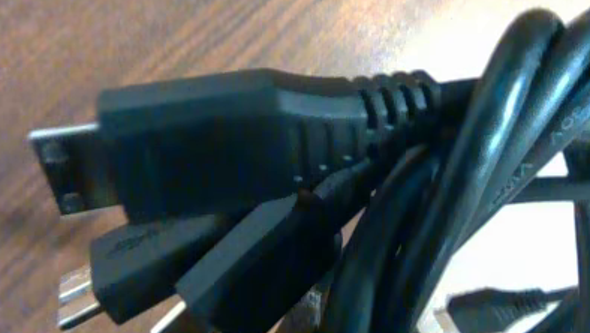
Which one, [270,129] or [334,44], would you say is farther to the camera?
[334,44]

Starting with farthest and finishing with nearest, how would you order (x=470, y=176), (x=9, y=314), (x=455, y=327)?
(x=455, y=327)
(x=9, y=314)
(x=470, y=176)

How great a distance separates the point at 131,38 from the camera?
0.24 metres

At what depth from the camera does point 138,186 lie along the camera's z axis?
0.275 feet

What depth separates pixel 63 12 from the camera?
23.5 cm

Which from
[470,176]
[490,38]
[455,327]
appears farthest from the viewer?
[490,38]

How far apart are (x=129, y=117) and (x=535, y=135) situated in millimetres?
66

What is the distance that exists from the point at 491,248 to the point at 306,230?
0.720 feet

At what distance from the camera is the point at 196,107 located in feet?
0.26

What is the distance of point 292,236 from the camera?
90 millimetres

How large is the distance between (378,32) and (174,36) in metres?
0.11

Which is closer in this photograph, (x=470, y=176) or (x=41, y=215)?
(x=470, y=176)

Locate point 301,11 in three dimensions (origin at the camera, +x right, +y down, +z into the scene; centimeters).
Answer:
(0.4, -8.6, 26.8)

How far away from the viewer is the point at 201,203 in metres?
0.09

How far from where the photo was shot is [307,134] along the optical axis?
8.2 centimetres

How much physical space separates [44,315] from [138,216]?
15.6 cm

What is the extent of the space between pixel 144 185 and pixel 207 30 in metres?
0.18

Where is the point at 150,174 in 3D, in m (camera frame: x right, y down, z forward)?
(-0.023, 0.001, 0.083)

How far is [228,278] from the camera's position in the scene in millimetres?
93

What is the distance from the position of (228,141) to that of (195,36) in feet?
0.60

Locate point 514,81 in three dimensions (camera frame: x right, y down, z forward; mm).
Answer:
(35, -13, 73)

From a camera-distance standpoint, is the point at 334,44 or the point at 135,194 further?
the point at 334,44

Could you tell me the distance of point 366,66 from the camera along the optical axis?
273mm
